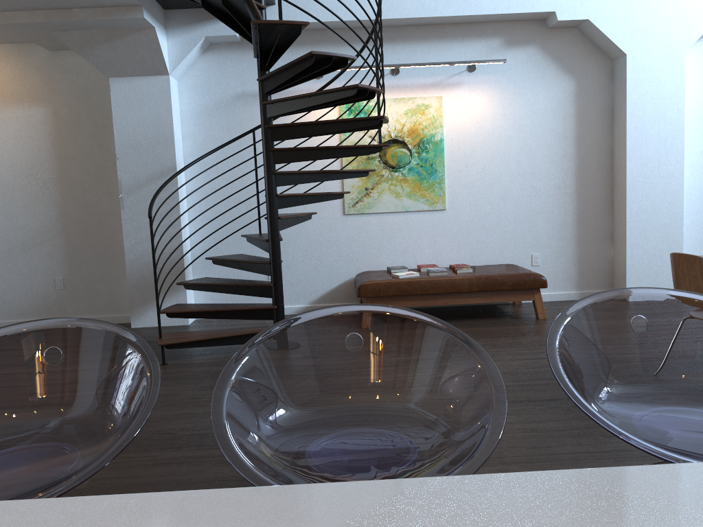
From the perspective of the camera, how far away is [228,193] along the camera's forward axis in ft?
21.4

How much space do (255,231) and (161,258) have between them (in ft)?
3.29

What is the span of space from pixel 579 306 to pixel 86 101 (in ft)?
20.6

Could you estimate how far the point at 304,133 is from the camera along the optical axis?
193 inches

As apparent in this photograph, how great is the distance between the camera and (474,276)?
579cm

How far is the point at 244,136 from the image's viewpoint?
5897 millimetres

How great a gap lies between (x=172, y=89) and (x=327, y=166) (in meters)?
1.80

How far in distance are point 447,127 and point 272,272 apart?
2.67 m

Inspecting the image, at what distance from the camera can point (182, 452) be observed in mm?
3092

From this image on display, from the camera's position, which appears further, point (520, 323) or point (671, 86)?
point (671, 86)

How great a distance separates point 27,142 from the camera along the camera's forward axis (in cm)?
641

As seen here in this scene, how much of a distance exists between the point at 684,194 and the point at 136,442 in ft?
19.9

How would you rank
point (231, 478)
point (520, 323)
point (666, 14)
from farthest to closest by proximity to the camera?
point (666, 14)
point (520, 323)
point (231, 478)

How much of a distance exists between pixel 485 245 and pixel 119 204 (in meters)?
3.96

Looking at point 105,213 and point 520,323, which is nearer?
point 520,323

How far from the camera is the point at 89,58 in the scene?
5.88 m

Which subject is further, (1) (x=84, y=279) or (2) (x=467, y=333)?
(1) (x=84, y=279)

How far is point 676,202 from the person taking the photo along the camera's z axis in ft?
20.7

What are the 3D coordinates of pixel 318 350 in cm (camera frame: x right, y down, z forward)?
(-7, 18, 130)

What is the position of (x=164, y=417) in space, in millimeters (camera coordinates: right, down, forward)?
(-1111, 915, 3615)

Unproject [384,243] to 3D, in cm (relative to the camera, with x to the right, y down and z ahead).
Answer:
(35, -21, 660)

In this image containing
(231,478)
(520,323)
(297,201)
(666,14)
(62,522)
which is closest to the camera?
(62,522)

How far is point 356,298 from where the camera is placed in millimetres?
6665
